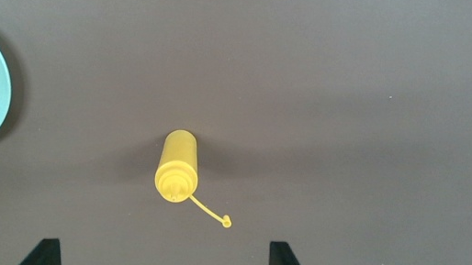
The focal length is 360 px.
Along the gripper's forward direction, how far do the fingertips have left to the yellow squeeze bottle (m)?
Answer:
0.212 meters
